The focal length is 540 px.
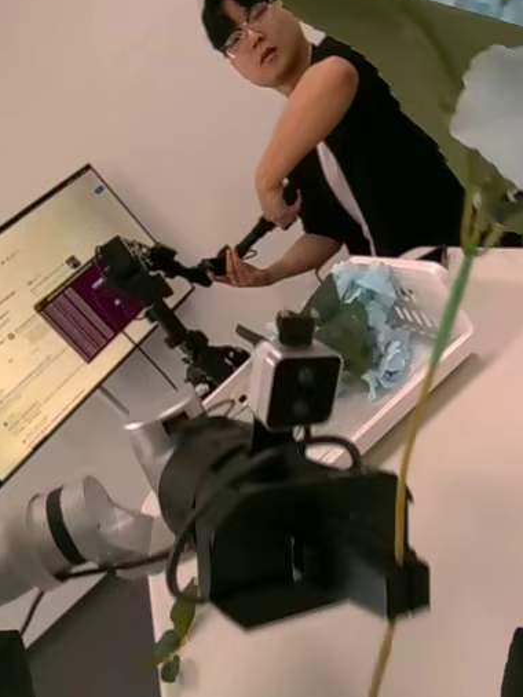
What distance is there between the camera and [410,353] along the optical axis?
2.429ft

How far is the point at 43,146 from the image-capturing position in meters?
2.133

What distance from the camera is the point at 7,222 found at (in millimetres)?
1899

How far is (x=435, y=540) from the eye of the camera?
488mm

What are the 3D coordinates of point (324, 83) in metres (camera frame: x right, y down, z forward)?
(0.114, -0.483, 1.010)

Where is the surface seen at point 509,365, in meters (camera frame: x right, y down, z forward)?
(0.278, 0.020, 0.607)

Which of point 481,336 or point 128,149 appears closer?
point 481,336

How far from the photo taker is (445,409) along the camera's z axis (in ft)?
2.052

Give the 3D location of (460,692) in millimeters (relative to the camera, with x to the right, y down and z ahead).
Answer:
(141, 244, 370)

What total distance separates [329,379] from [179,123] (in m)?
2.221

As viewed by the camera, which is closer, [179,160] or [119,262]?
[119,262]

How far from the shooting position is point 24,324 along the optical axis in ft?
6.141

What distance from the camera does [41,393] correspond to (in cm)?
187.0

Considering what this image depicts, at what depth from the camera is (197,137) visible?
7.512 ft

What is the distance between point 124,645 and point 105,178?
186.2cm

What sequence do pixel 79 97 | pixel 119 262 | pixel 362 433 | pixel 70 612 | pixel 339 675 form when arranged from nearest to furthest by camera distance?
pixel 339 675
pixel 362 433
pixel 119 262
pixel 79 97
pixel 70 612

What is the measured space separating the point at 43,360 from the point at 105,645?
1.199m

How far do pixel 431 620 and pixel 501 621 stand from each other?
5.9cm

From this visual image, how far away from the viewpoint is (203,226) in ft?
7.827

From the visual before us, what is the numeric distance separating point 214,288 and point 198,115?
71.1cm

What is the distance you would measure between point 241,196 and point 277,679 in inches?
84.56

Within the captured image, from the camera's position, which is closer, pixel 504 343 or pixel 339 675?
pixel 339 675

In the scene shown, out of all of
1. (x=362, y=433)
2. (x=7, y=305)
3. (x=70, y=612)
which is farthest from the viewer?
(x=70, y=612)
